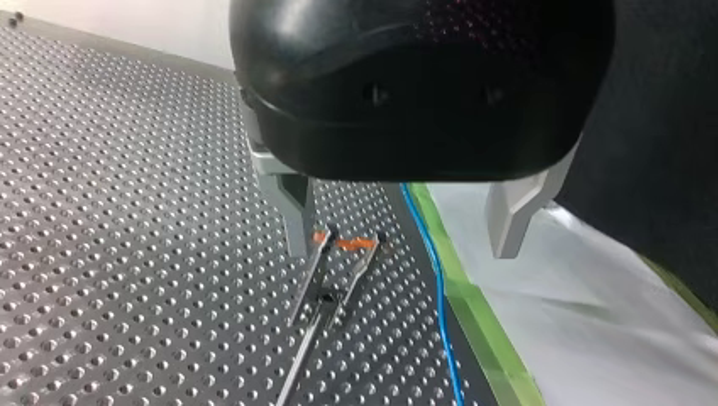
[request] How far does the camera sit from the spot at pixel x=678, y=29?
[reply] About 73.6 centimeters
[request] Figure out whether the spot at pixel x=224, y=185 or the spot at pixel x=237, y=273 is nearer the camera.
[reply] The spot at pixel x=237, y=273
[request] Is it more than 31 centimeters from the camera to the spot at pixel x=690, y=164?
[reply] Yes
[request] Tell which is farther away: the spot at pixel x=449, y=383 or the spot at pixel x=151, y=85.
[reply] The spot at pixel x=151, y=85
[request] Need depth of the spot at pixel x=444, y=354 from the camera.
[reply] About 45.3 centimeters
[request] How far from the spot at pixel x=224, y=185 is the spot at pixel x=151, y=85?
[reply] About 23.4 centimeters
